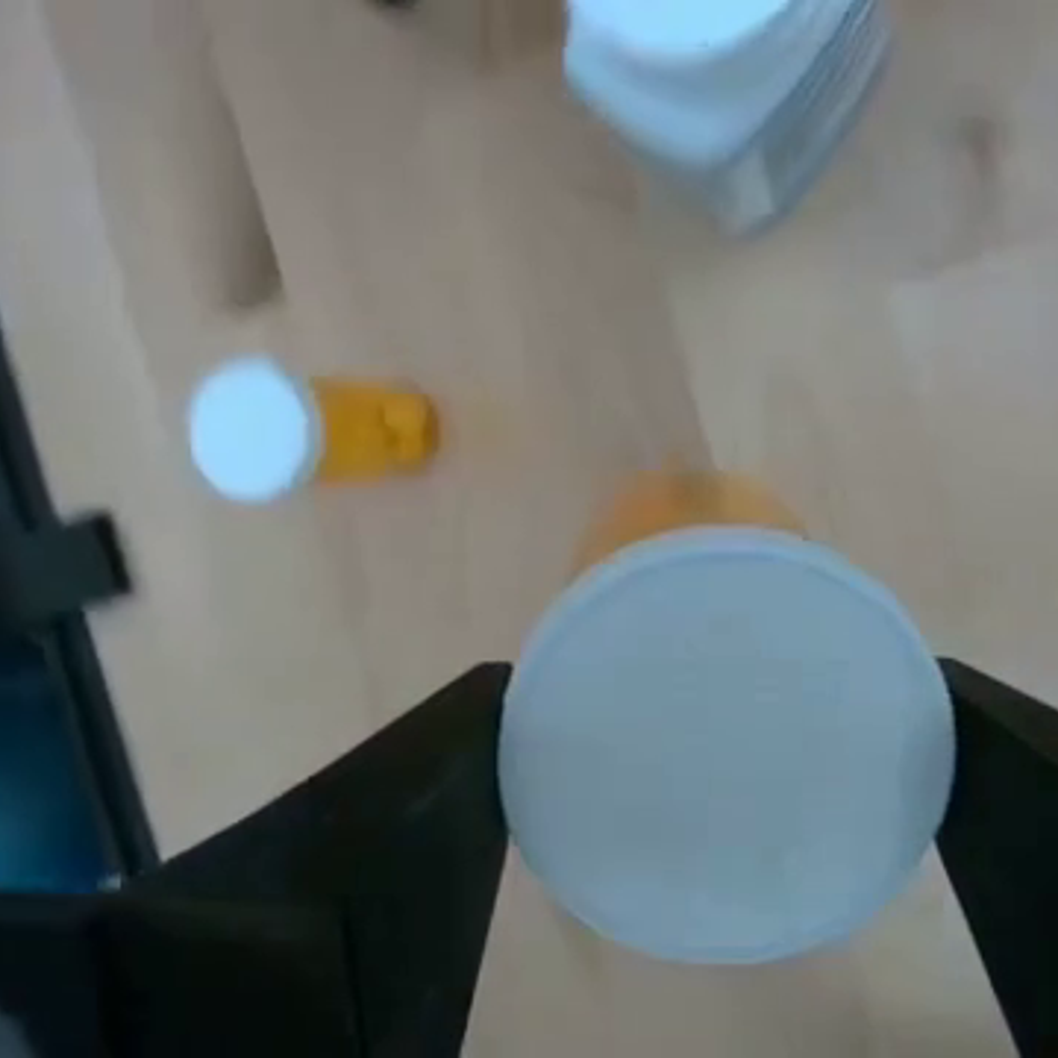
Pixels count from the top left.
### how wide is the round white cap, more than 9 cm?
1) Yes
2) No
2) No

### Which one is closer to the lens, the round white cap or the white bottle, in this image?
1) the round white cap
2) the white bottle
1) the round white cap

